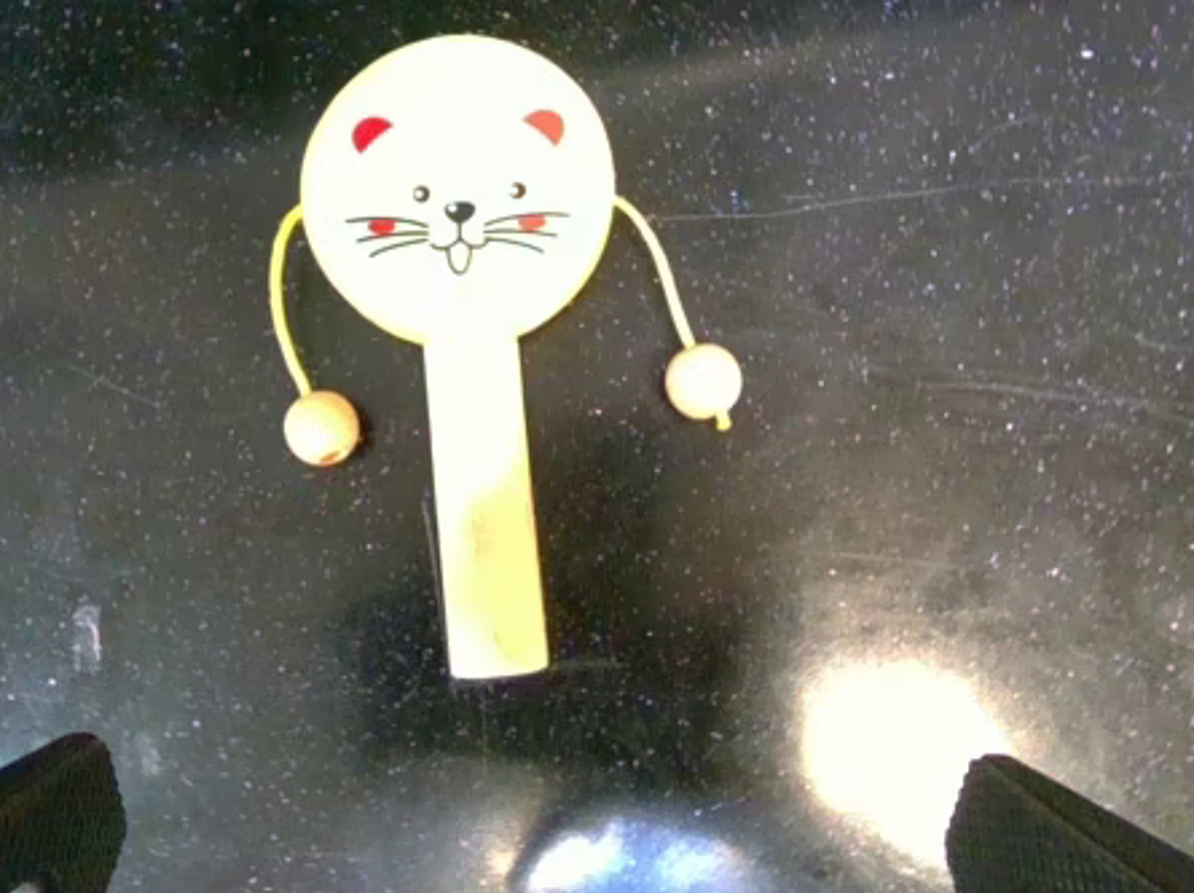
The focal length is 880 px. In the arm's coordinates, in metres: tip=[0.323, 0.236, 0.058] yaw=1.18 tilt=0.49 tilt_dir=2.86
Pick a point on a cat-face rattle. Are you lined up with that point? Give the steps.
Cat-face rattle: at (460, 178)
Going straight down, the gripper lands at: (554, 675)
Offset right in the picture ≈ -0.015 m
Offset up in the picture ≈ 0.077 m
Picture right, in the arm's axes = (cos(yaw), sin(yaw)) = (cos(1.18), sin(1.18)) = (0.381, 0.925)
Picture up, in the arm's axes = (-sin(yaw), cos(yaw)) = (-0.925, 0.381)
Move = offset right * picture right + offset up * picture up = -0.015 * (0.381, 0.925) + 0.077 * (-0.925, 0.381) = (-0.077, 0.015) m
New position = tip + move = (0.323, 0.236) + (-0.077, 0.015) = (0.246, 0.251) m
Length of the move = sqrt((-0.077)^2 + 0.015^2) = 0.078 m
Lined up (within 0.02 m)? 0.078 >= 0.02, so no
